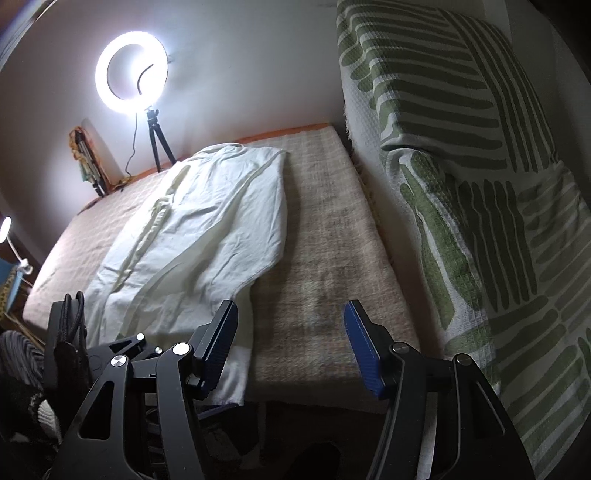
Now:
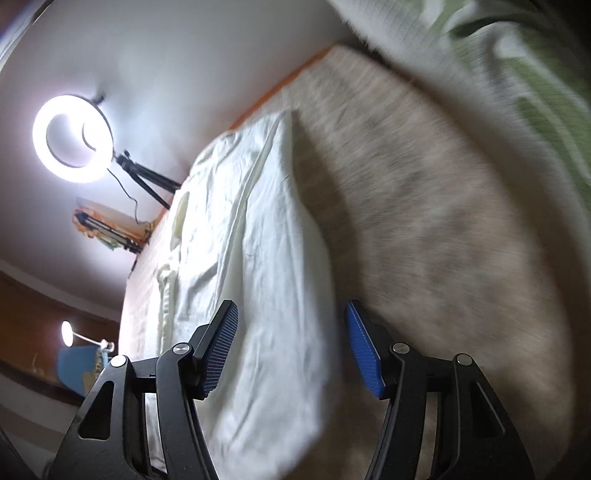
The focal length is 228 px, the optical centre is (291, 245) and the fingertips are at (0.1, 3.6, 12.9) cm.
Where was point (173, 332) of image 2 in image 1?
[155, 239]
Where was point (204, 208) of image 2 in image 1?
[206, 179]
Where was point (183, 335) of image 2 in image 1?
[165, 241]
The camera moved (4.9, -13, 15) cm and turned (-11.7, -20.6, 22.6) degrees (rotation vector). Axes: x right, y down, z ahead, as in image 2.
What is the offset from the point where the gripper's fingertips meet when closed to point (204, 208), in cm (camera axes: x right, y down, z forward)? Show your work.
Match in image 1: (206, 179)
Lens distortion: too large to triangulate
Estimated depth ~ 31.8 cm
Right of the camera ~ -12.9 cm
Down from the camera ~ -5.4 cm
Offset = (right, down, depth) - fingertips = (-12.9, -5.4, 31.8) - (0.1, 3.6, 12.9) = (-13.0, -9.0, 18.9) cm
Would the fingertips close on that exact spot? no
